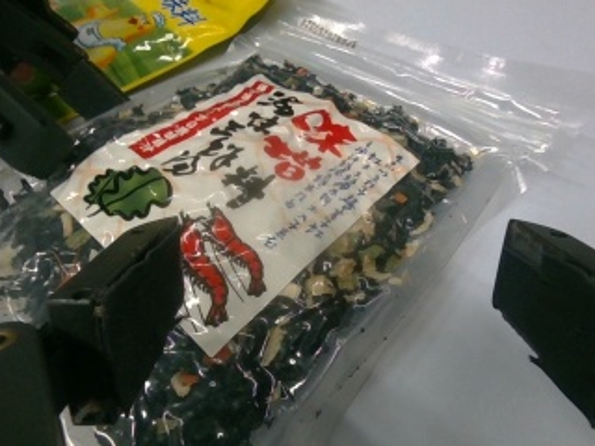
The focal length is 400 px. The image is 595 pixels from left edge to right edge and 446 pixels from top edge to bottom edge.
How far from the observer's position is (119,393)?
66 millimetres

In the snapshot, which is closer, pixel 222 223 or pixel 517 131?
pixel 222 223

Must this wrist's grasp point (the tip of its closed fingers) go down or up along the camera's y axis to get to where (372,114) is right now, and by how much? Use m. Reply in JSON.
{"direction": "up", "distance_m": 0.065}

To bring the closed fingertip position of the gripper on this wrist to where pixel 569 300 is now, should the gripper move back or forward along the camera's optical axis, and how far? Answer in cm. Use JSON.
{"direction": "back", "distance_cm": 3.9}

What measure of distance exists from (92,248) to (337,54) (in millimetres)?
183

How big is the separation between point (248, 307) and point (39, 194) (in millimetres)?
103

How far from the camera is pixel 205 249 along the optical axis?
0.488 ft

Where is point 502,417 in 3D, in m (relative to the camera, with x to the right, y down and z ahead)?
(0.065, 0.062, 0.127)

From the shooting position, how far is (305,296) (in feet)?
0.48

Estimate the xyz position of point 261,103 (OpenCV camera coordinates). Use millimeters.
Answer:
(-18, -58, 197)

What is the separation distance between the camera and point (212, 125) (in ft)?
0.61

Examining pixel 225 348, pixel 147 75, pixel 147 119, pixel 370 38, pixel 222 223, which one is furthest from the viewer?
pixel 370 38

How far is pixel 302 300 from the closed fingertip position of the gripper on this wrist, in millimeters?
39

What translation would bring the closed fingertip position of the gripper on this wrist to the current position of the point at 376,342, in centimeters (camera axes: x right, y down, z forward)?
(1.9, 3.4, 3.1)

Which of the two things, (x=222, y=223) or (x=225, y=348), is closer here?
(x=225, y=348)

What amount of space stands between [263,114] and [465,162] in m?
0.10

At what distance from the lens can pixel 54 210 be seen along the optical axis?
161mm

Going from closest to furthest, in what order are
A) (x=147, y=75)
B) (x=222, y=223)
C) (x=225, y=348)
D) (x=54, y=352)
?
1. (x=54, y=352)
2. (x=225, y=348)
3. (x=222, y=223)
4. (x=147, y=75)

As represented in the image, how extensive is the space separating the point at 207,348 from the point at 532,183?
0.516ft

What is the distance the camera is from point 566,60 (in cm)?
23.5

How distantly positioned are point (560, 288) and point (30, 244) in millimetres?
172

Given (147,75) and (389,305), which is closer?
(389,305)

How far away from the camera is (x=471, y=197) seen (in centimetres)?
17.9

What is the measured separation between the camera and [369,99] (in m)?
0.22

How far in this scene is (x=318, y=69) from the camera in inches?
9.53

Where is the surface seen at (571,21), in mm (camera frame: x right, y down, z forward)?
(177, -130, 259)

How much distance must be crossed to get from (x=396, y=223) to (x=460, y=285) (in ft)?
0.11
